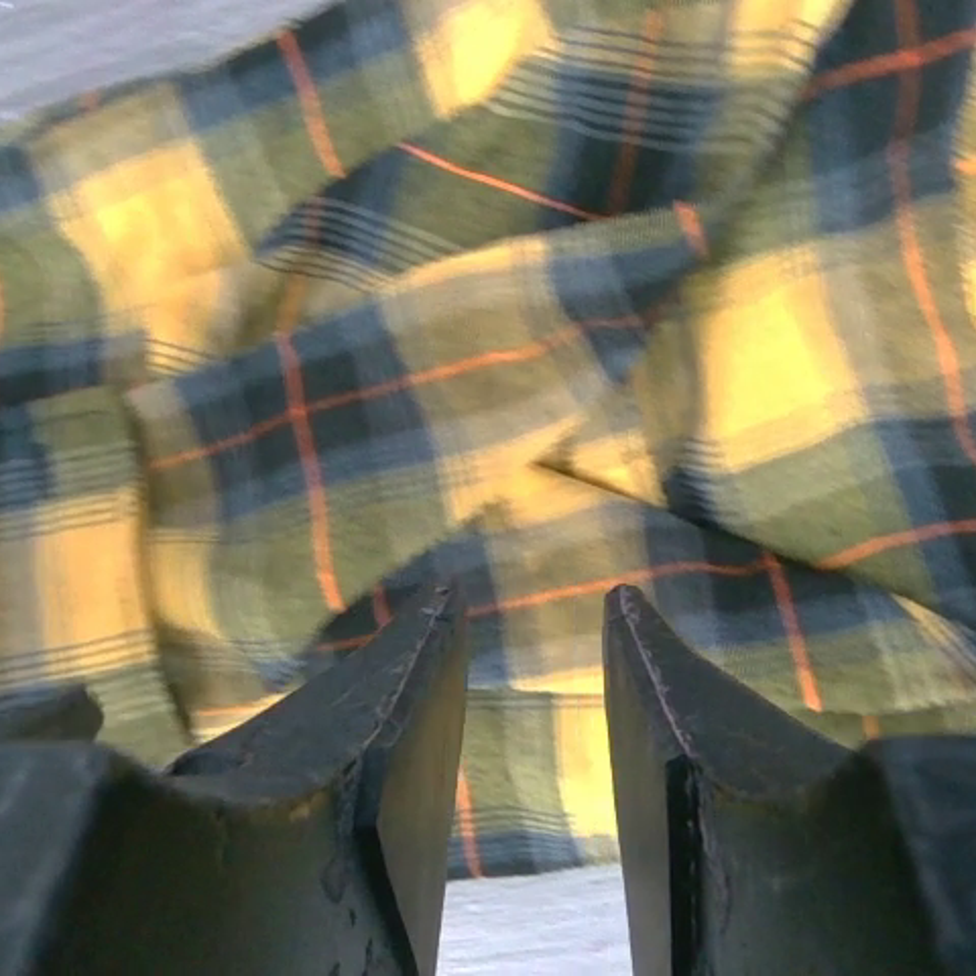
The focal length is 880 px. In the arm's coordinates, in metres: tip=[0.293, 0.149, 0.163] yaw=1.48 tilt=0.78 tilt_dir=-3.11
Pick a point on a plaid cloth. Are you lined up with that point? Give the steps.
Plaid cloth: pixel (696, 299)
Going straight down, the gripper lands at: (588, 518)
Error right in the image ≈ 0.031 m
Error up in the image ≈ 0.063 m
Image right, in the arm's axes = (cos(yaw), sin(yaw)) = (cos(1.48), sin(1.48)) = (0.091, 0.996)
Image up, in the arm's axes = (-sin(yaw), cos(yaw)) = (-0.996, 0.091)
Move = error right × image right + error up × image up = 0.031 × (0.091, 0.996) + 0.063 × (-0.996, 0.091) = (-0.060, 0.037) m
Target = tip + move = (0.293, 0.149) + (-0.060, 0.037) = (0.233, 0.186) m
Distance to move = √((-0.060)² + 0.037²) = 0.070 m
Lined up (within 0.02 m)? 0.070 ≥ 0.02, so no
